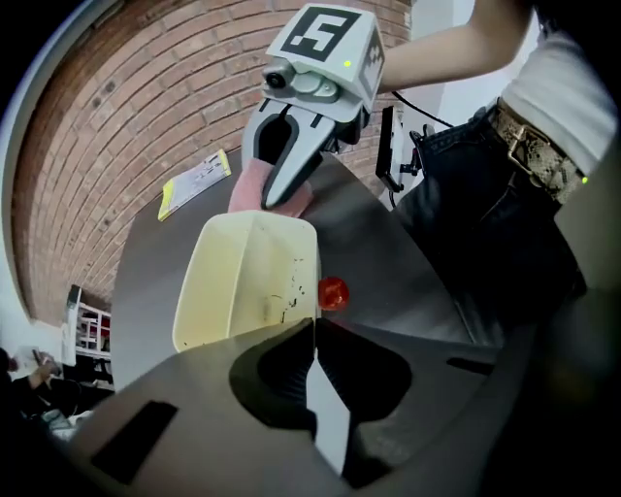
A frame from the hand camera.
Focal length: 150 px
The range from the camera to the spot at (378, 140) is 61.4 cm.
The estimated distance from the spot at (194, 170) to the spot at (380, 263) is 63.0 cm.
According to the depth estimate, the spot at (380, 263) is 19.2 cm from the camera.
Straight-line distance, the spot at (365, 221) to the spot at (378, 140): 68.6 cm.
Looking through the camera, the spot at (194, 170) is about 40.4 cm away.
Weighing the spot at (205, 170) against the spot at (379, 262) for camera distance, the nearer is the spot at (379, 262).
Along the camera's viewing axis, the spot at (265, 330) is 7.9 cm out.
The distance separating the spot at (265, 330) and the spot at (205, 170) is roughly 53.8 cm.
